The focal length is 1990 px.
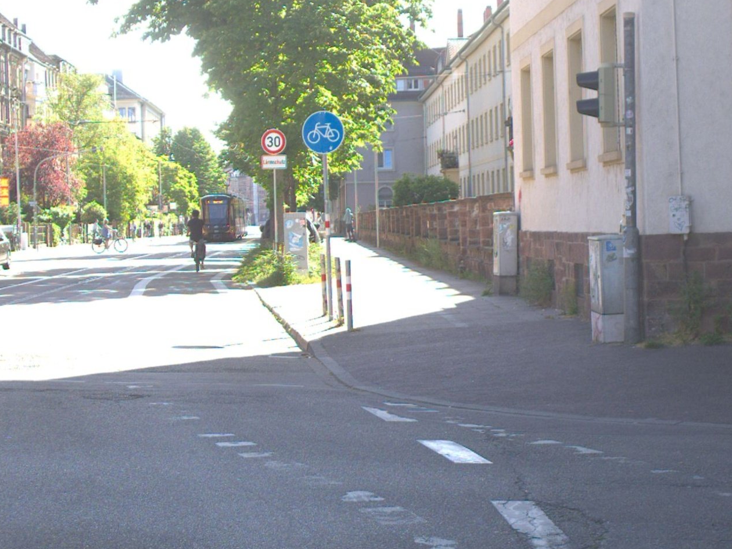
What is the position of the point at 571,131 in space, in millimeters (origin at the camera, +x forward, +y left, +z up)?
(27680, -2853, 1976)

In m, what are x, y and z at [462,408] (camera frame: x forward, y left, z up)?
(16.82, -0.82, -1.12)

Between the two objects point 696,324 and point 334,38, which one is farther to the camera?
point 334,38

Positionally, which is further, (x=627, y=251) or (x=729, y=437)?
(x=627, y=251)

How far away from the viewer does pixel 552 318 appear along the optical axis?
25.0 m

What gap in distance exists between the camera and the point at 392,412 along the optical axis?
16.3 metres

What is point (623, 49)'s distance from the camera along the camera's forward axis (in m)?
22.3

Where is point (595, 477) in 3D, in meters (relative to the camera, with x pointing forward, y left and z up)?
(11.72, -1.34, -1.18)

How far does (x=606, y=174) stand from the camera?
23.6m

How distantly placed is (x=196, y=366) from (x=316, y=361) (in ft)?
6.26

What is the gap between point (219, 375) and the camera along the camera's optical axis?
780 inches

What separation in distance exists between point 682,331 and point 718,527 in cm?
996

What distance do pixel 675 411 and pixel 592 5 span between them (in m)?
9.53

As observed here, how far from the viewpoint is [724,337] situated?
63.6ft

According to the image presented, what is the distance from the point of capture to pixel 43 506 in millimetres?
10476

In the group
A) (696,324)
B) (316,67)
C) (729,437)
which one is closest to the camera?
(729,437)

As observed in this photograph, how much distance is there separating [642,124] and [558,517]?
10.0 meters

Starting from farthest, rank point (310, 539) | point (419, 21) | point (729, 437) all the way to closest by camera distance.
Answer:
point (419, 21), point (729, 437), point (310, 539)

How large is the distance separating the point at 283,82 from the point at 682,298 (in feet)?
95.2

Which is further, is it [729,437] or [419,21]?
[419,21]

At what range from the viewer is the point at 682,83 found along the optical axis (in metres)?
19.7

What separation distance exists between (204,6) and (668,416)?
40.3 meters

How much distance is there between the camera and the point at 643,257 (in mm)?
19921
